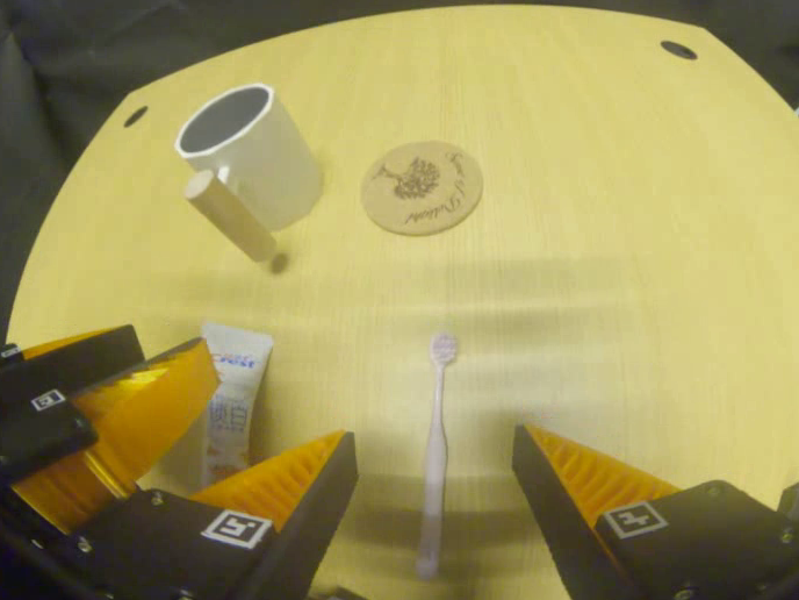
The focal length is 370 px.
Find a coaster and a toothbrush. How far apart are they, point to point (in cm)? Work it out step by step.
Coaster: at (422, 183), depth ≈ 27.3 cm
Toothbrush: at (443, 349), depth ≈ 21.7 cm
Gap in the image plane ≈ 12.8 cm
Depth gap = 27.3 − 21.7 = 5.6 cm
Distance = √(gap in the image plane² + depth gap²) = √(12.8² + 5.6²) = 14.0 cm
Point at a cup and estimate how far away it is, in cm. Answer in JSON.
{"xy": [240, 142], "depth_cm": 18.9}
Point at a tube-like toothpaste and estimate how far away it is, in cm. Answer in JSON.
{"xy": [240, 349], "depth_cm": 22.4}
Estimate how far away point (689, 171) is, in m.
0.249
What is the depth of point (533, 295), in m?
0.226
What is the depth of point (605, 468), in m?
0.103
